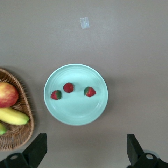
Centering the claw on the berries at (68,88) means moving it 7.2 cm left and 3.3 cm up.
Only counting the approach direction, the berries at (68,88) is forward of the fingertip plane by 25.0 cm.
